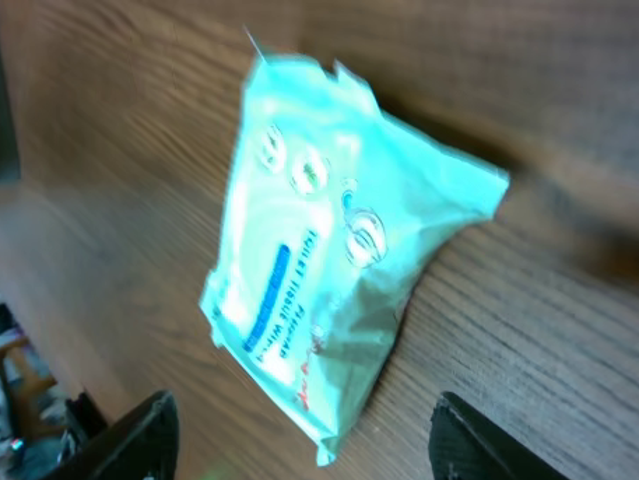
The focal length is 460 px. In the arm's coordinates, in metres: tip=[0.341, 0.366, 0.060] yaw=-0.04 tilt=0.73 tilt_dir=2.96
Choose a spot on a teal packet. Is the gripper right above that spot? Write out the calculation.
Teal packet: pixel (354, 195)
Spot straight below the gripper: (437, 314)
Gap right in the image ≈ -0.015 m
Gap up in the image ≈ 0.038 m
Image right, in the arm's axes = (cos(yaw), sin(yaw)) = (cos(-0.04), sin(-0.04)) = (0.999, -0.040)
Image up, in the arm's axes = (-sin(yaw), cos(yaw)) = (0.040, 0.999)
Move = gap right · image right + gap up · image up = -0.015 · (0.999, -0.040) + 0.038 · (0.040, 0.999) = (-0.013, 0.039) m
New position = tip + move = (0.341, 0.366) + (-0.013, 0.039) = (0.328, 0.405) m
Length of the move = √((-0.013)² + 0.039²) = 0.041 m
Lined up (within 0.02 m)? 0.041 ≥ 0.02, so no
